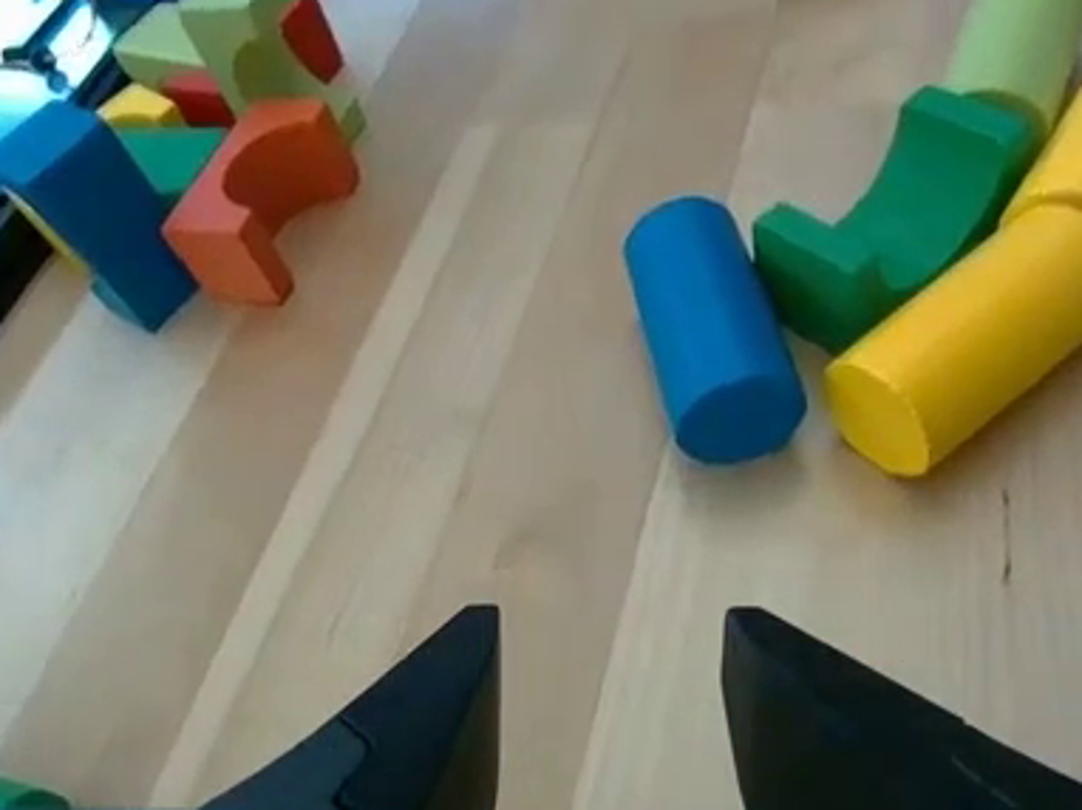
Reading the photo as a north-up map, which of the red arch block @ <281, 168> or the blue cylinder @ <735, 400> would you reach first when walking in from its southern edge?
The blue cylinder.
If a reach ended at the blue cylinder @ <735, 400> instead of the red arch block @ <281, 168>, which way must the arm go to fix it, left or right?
Left.
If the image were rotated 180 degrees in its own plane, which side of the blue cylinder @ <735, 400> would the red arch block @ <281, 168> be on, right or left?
Right.
